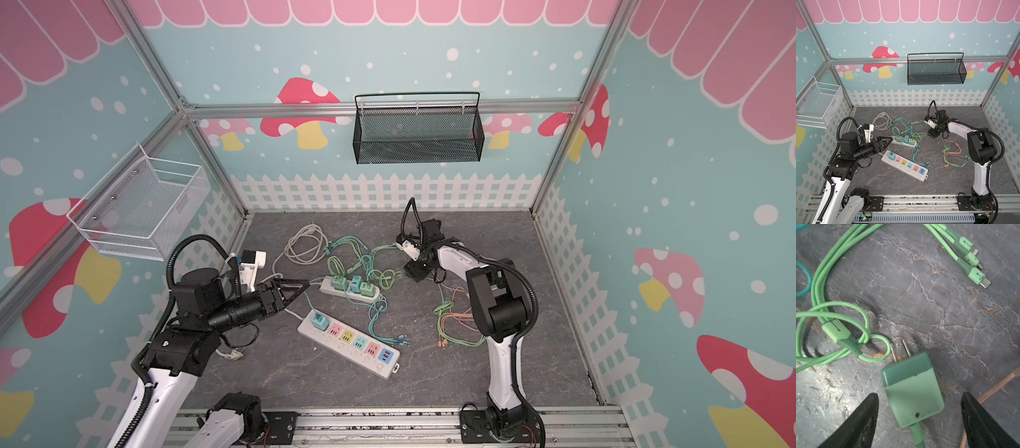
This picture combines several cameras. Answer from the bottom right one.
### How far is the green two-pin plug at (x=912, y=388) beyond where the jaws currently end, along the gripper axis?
About 7 mm

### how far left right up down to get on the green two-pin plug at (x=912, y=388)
Left 5 mm, up 6 mm

